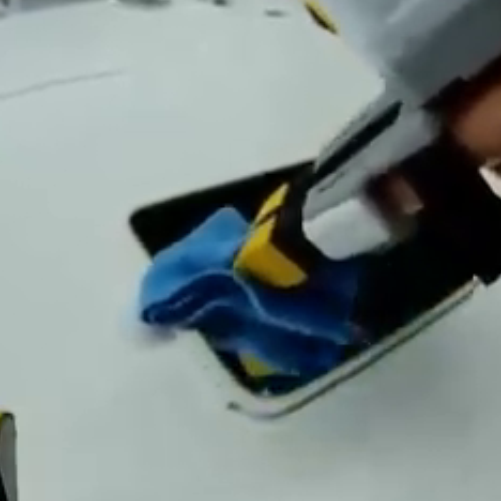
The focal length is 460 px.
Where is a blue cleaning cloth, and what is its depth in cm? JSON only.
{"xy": [298, 330], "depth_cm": 21.2}
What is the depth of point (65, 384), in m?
0.188
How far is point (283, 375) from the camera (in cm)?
19.9
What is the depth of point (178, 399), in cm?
18.8
